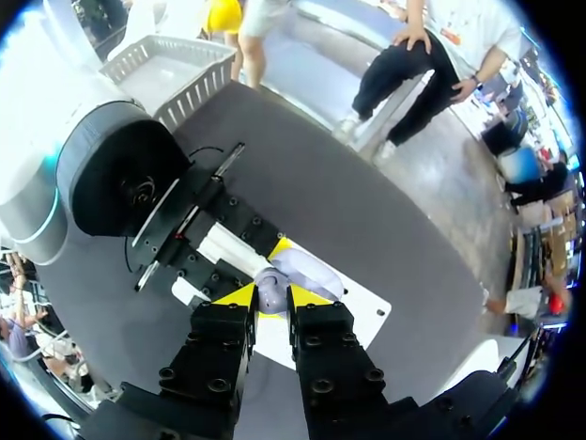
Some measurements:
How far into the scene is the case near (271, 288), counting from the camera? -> 10.8 cm.
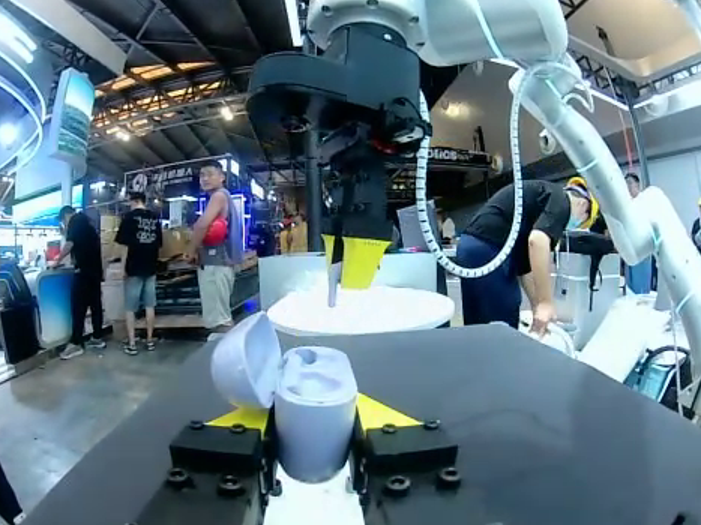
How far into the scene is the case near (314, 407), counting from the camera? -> 8.3 cm.
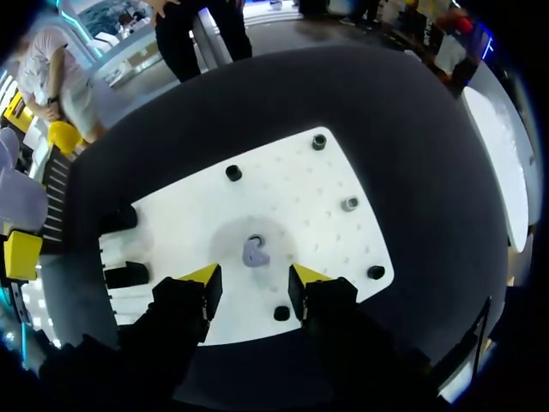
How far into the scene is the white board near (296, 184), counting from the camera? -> 14.5 cm.
